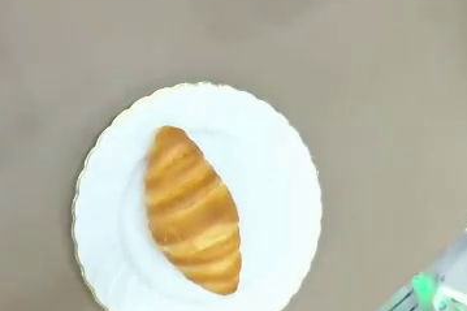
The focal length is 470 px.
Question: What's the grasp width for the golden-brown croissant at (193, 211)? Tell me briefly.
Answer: I'd say 7.1 cm.

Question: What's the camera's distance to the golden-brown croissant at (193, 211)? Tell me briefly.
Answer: Estimated at 36.0 cm.

